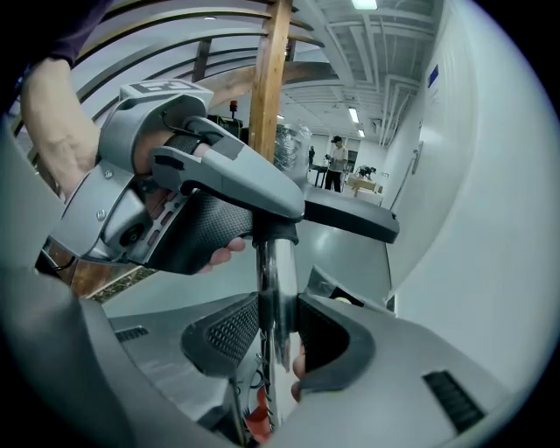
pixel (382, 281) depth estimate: 82.6 cm.
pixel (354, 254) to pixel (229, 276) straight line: 111.1 cm.
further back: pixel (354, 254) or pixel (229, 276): Pixel (354, 254).
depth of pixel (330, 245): 126.6 cm.
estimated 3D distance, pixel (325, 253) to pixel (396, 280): 62.6 cm.
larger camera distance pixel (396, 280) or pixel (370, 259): Pixel (370, 259).
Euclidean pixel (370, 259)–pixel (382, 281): 27.6 cm.
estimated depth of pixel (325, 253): 115.9 cm.
